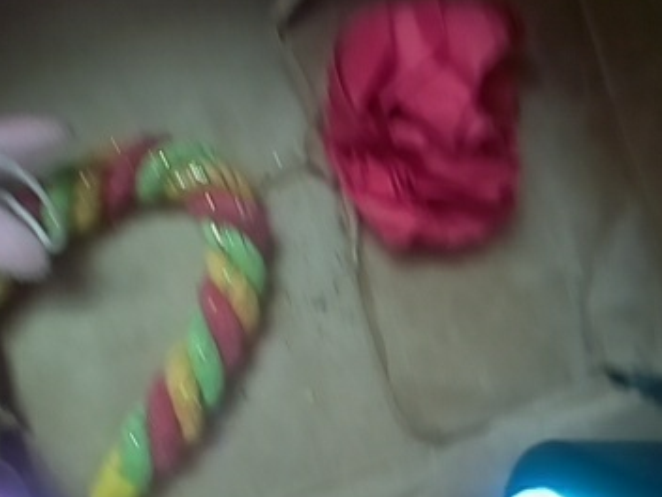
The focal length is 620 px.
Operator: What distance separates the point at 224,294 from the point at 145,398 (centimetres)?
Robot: 3.6 centimetres
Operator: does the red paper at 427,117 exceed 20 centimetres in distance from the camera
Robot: No
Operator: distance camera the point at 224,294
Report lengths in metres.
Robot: 0.160 metres
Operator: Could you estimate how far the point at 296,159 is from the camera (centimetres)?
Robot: 18.2 centimetres
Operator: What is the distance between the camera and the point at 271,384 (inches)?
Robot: 6.8 inches
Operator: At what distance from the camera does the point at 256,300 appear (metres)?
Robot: 0.163 metres
